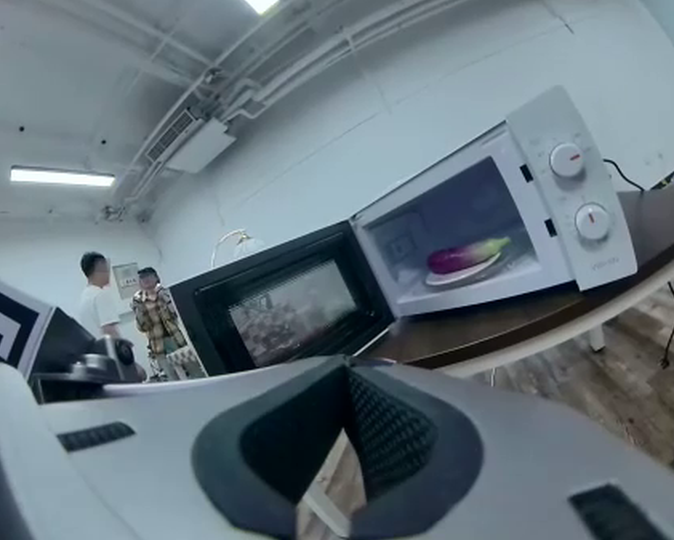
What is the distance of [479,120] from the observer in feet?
6.01

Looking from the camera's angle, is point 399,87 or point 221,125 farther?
point 221,125

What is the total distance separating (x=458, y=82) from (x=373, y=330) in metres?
2.63

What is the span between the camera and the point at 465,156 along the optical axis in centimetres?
28.9

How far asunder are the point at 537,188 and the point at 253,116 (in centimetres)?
294.4

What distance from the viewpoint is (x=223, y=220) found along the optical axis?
3.14 meters

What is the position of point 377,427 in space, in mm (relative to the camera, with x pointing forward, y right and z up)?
(89, 15, -63)

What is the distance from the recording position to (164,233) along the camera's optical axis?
3725 millimetres

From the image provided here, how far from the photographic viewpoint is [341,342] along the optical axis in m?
0.43

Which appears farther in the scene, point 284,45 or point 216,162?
point 216,162

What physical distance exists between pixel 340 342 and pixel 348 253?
16.7cm

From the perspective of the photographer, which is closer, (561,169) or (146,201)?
(561,169)

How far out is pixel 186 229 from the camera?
3471 mm

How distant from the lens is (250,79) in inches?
83.71

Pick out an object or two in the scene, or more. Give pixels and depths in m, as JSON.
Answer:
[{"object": "eggplant", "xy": [466, 255], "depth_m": 0.393}]

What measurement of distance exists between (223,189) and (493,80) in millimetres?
3523

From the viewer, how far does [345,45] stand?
5.693 feet

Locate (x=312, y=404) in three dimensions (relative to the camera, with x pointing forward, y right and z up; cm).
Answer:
(8.9, -0.9, -5.2)
